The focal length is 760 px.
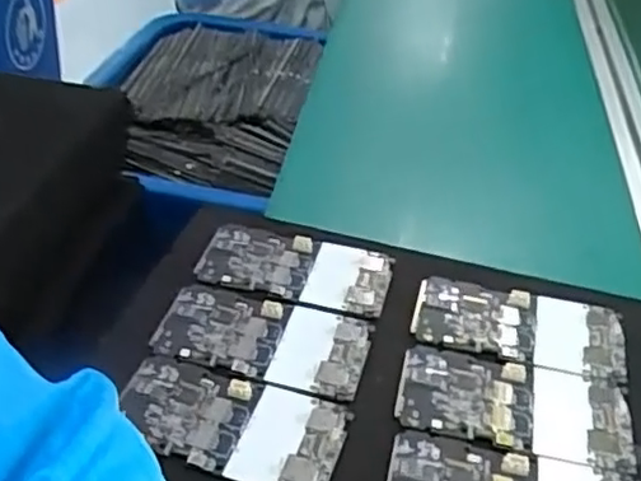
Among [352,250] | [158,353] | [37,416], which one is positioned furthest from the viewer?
[352,250]

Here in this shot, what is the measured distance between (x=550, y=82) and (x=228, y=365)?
1.105 m

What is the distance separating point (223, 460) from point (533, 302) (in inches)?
9.52

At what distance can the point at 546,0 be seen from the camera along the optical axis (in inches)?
49.24

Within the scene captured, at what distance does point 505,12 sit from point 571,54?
0.149m

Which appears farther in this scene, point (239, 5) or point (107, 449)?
point (239, 5)

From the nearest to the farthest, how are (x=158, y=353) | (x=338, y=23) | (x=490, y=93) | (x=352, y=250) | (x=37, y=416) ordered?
1. (x=37, y=416)
2. (x=158, y=353)
3. (x=352, y=250)
4. (x=338, y=23)
5. (x=490, y=93)

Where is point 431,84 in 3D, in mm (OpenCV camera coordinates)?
(203, -285, 1415)

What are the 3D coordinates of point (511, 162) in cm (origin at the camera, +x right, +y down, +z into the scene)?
(37.1, -15.1, 150.2)

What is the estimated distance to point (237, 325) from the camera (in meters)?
0.489

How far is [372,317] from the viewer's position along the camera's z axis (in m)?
0.509

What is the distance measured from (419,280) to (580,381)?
0.130 m

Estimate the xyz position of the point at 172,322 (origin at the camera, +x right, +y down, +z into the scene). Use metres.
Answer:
(-0.096, 0.053, 0.487)

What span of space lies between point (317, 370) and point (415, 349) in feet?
0.218

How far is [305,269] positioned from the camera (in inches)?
21.19

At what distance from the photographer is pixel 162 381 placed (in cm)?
45.2

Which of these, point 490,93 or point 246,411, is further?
point 490,93

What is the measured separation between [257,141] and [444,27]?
1.984ft

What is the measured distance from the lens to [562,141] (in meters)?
1.472

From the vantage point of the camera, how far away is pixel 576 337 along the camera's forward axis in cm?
49.7

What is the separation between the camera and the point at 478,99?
4.683 ft

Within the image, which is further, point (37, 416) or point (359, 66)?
point (359, 66)

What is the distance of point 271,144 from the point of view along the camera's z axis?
0.862 m
